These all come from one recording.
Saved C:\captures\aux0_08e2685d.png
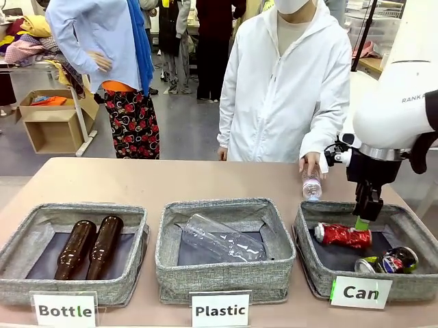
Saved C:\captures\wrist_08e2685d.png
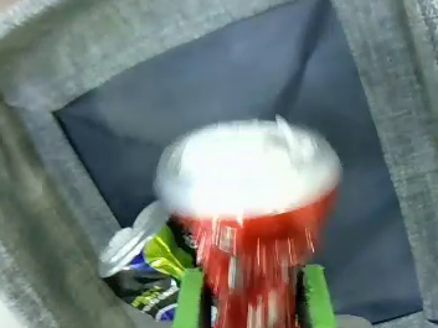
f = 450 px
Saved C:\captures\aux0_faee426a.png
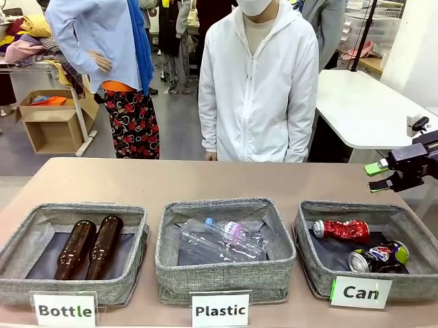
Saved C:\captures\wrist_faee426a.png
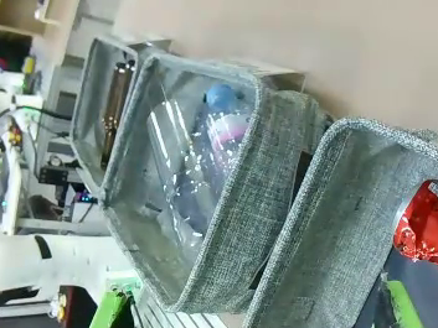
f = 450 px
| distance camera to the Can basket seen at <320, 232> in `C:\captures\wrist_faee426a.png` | 33.3 centimeters |
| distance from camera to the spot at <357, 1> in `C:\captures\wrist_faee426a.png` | 39.4 centimeters |
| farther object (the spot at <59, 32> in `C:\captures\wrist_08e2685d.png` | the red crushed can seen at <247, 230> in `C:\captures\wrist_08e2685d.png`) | The spot at <59, 32> in `C:\captures\wrist_08e2685d.png` |
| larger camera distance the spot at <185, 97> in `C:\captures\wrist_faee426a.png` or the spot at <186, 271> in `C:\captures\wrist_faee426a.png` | The spot at <185, 97> in `C:\captures\wrist_faee426a.png` |
